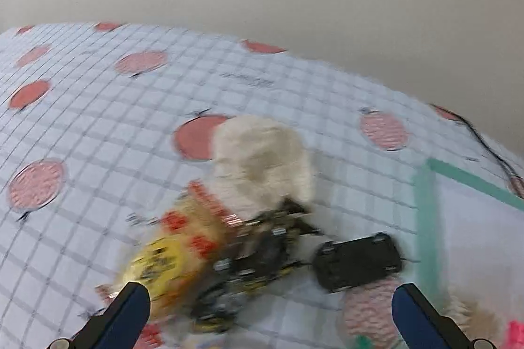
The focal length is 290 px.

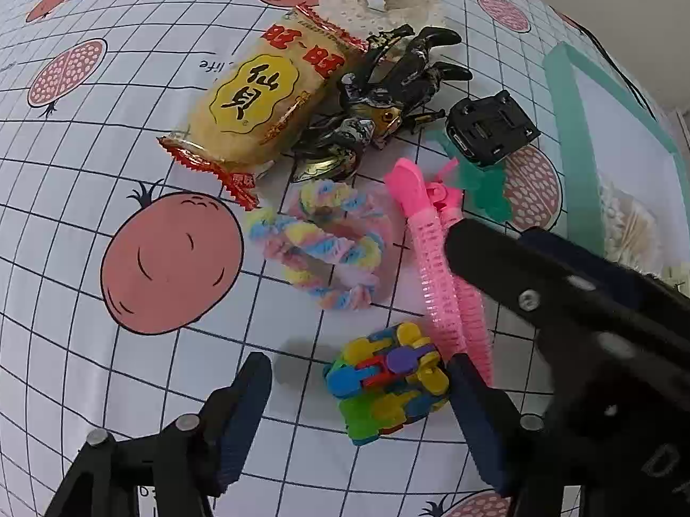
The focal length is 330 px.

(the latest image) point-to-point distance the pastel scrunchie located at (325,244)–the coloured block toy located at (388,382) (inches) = 2.1
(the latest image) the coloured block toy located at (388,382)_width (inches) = 1.6
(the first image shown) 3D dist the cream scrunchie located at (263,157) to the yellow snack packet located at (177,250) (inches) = 3.8
